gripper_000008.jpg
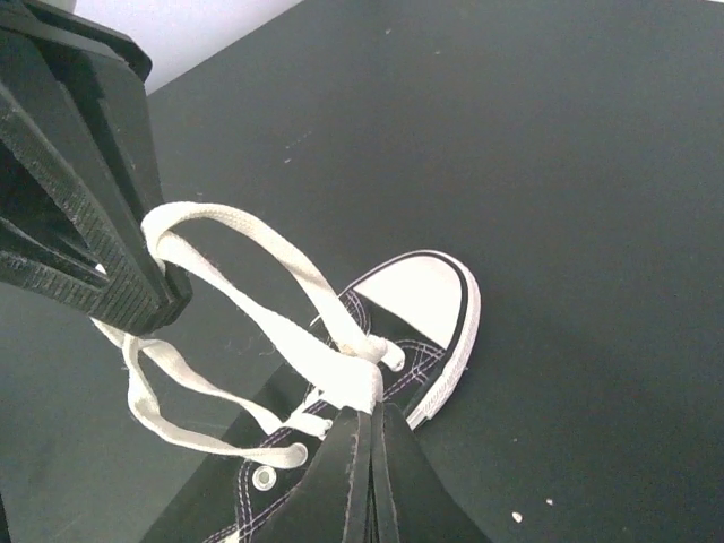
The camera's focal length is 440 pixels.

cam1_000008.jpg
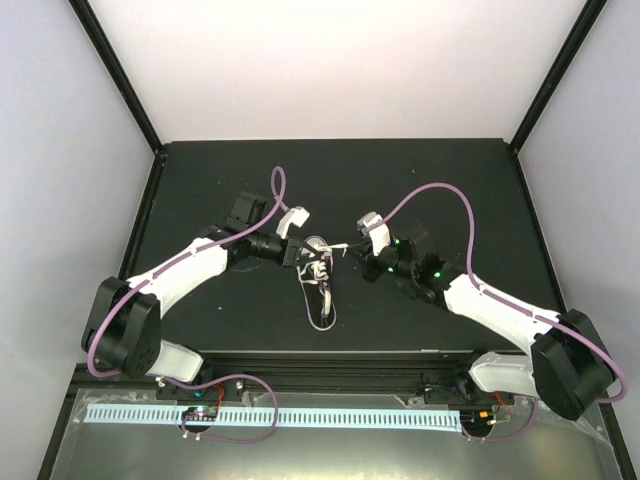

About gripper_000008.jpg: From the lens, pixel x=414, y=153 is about 15 inches away.
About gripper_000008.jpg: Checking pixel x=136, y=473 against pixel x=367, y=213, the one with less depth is pixel x=136, y=473.
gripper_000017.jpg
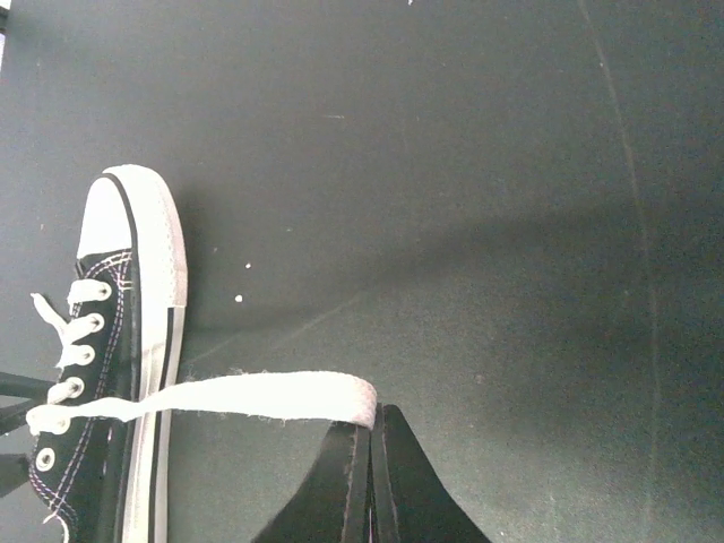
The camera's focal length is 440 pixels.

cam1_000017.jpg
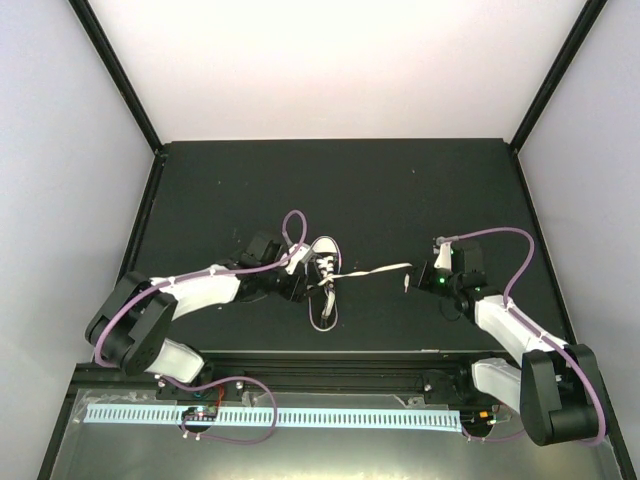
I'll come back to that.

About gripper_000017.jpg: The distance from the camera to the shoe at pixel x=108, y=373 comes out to 9 inches.
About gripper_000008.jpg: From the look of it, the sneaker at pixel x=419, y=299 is 10 inches from the camera.
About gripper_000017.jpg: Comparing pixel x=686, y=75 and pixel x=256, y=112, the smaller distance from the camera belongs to pixel x=686, y=75.
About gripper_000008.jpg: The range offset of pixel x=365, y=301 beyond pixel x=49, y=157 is 6 inches.
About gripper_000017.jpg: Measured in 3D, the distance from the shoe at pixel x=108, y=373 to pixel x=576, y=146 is 9 inches.
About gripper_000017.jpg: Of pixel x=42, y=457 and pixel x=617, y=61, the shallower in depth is pixel x=617, y=61.
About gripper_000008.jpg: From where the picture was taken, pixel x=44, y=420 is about 12 inches away.
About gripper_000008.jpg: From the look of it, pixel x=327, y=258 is 13 inches from the camera.
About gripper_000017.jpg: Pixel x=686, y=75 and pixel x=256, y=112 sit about 7 inches from each other.
